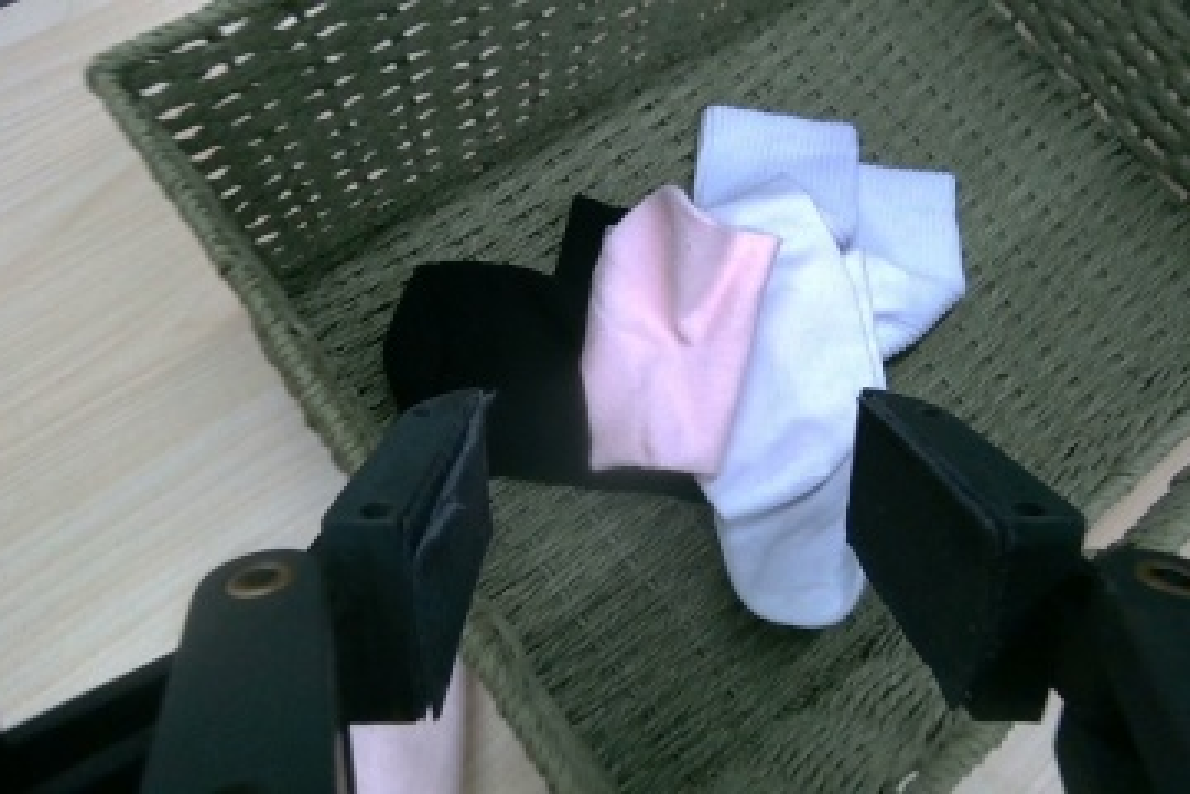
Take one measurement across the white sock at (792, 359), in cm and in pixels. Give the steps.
Real size ≈ 16.6 cm
Endpoints: (783, 622), (798, 186)
Size in the image = √((798 - 783)² + (622 - 186)²) = 436 px
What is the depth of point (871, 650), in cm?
25.4
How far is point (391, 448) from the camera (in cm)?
8.6
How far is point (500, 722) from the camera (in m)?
0.255
